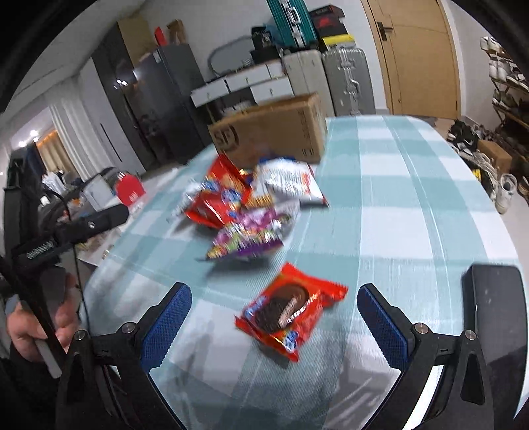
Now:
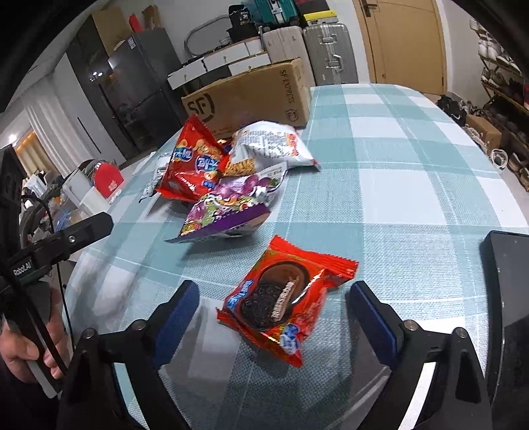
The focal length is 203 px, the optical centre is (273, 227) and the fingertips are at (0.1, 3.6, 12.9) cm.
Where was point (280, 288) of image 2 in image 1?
[285, 303]
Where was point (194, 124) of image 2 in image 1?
[222, 160]
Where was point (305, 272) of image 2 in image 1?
[306, 292]
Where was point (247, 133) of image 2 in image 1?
[267, 171]
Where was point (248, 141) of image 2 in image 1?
[268, 177]
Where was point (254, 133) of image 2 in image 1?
[273, 170]
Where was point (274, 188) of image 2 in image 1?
[288, 223]
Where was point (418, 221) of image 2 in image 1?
[407, 254]
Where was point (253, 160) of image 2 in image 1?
[271, 196]
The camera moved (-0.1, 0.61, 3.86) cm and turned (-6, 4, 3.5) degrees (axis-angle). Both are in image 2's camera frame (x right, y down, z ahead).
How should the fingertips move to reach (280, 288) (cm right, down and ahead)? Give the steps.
Same point in image 1: (285, 303)
Lens distortion: too large to triangulate
Estimated depth: about 10.9 cm
Right of the camera = (x - centre x) * depth / focal length = (280 - 273) * 10.9 / 203 = 0.4 cm
Down from the camera = (y - centre y) * depth / focal length = (288 - 227) * 10.9 / 203 = 3.3 cm
From the fingertips = (right, down, depth) - fingertips = (0.4, 3.3, 10.9) - (0.1, 3.6, 12.9) = (0.3, -0.3, -2.0) cm
Between the fingers? yes
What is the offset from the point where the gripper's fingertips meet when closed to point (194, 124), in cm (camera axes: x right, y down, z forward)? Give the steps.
Same point in image 1: (222, 160)
Lens distortion: too large to triangulate
Estimated depth: about 18.1 cm
Right of the camera: about -8.2 cm
Down from the camera: about -10.8 cm
From the fingertips = (right, down, depth) - fingertips = (-8.2, -10.8, 18.1) - (0.1, 3.6, 12.9) = (-8.3, -14.4, 5.2) cm
Between the fingers? no
